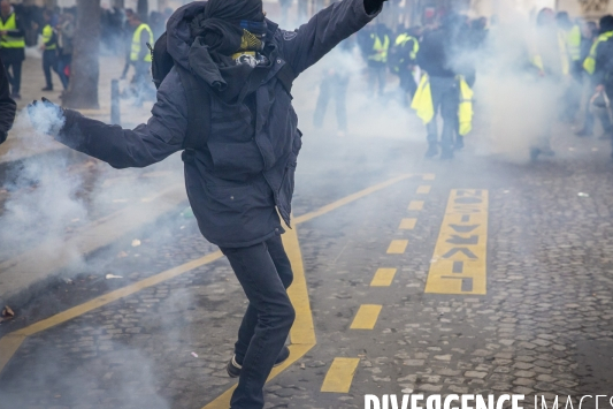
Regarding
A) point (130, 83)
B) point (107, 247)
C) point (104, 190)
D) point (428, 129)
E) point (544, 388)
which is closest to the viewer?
point (544, 388)

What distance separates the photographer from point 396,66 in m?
19.2

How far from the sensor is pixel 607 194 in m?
9.26

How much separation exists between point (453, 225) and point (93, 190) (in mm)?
3419

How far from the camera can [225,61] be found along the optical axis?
3.33 metres

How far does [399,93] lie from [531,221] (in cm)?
1360

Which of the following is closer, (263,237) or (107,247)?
(263,237)

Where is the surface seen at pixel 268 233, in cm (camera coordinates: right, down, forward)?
(-15, 11, 358)

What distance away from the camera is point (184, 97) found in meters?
3.32

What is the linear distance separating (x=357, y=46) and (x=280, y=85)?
621 inches

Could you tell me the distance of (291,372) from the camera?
432 centimetres

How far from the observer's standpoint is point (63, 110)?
321 cm

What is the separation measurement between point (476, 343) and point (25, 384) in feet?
7.29

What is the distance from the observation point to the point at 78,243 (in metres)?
6.71

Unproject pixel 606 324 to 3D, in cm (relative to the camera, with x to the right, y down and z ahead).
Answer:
(165, 66, 500)

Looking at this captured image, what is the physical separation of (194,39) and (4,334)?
7.97ft

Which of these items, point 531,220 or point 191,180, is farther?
point 531,220

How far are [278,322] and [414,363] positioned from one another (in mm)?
1073

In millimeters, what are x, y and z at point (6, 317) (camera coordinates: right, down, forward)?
(-1721, 646, 5269)

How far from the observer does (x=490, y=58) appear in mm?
14107

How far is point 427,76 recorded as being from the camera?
12049mm

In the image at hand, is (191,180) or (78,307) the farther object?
(78,307)

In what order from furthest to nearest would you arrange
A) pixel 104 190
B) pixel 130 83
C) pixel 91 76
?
pixel 130 83
pixel 91 76
pixel 104 190
